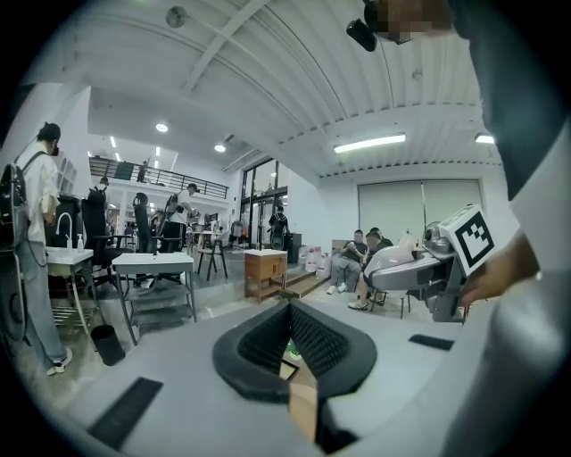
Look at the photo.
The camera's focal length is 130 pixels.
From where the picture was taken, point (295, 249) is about 3.68m away.
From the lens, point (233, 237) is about 6.41m away.
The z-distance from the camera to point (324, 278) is 2.85m.
